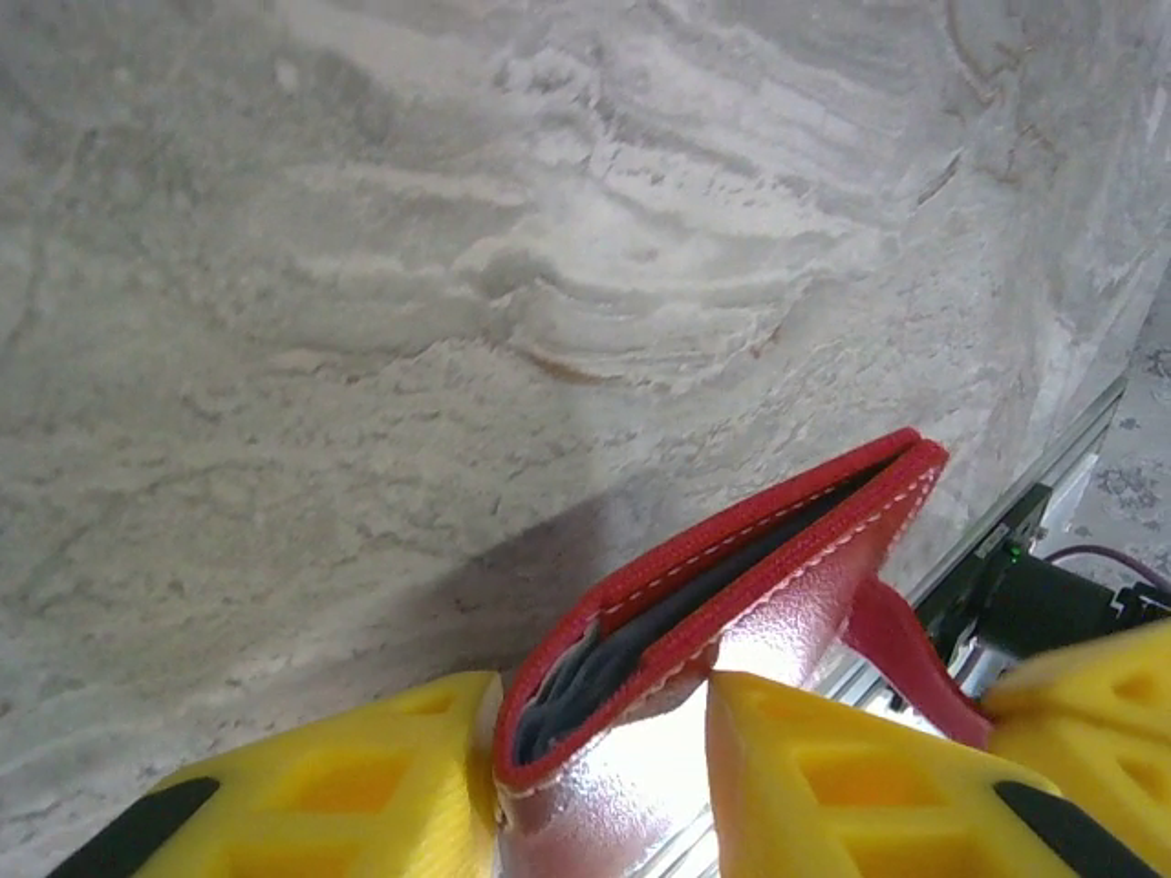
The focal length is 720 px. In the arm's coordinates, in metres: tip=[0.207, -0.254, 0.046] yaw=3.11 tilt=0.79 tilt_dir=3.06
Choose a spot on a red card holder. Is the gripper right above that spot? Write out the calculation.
Red card holder: pixel (599, 769)
Spot straight below the gripper: (604, 710)
Error right in the picture ~ -0.005 m
Error up in the picture ~ -0.003 m
Picture right, in the arm's axes = (cos(yaw), sin(yaw)) = (cos(3.11), sin(3.11)) = (-1.000, 0.032)
Picture up, in the arm's axes = (-sin(yaw), cos(yaw)) = (-0.032, -1.000)
Move = error right * picture right + error up * picture up = -0.005 * (-1.000, 0.032) + (-0.003) * (-0.032, -1.000) = (0.005, 0.003) m
Goal = tip + move = (0.207, -0.254) + (0.005, 0.003) = (0.212, -0.251) m
Length of the move = sqrt(0.005**2 + 0.003**2) = 0.006 m
Lined up (within 0.02 m)? 0.006 < 0.02, so yes
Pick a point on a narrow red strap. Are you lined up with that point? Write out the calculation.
Narrow red strap: pixel (884, 630)
Spot straight below the gripper: (604, 710)
Error right in the picture ~ 0.059 m
Error up in the picture ~ -0.017 m (measured in the arm's xy plane; from this camera angle, the point appears above the landing spot)
Picture right, in the arm's axes = (cos(yaw), sin(yaw)) = (cos(3.11), sin(3.11)) = (-1.000, 0.032)
Picture up, in the arm's axes = (-sin(yaw), cos(yaw)) = (-0.032, -1.000)
Move = error right * picture right + error up * picture up = 0.059 * (-1.000, 0.032) + (-0.017) * (-0.032, -1.000) = (-0.058, 0.019) m
Goal = tip + move = (0.207, -0.254) + (-0.058, 0.019) = (0.149, -0.235) m
Length of the move = sqrt((-0.058)**2 + 0.019**2) = 0.061 m
Lined up (within 0.02 m)? 0.061 >= 0.02, so no
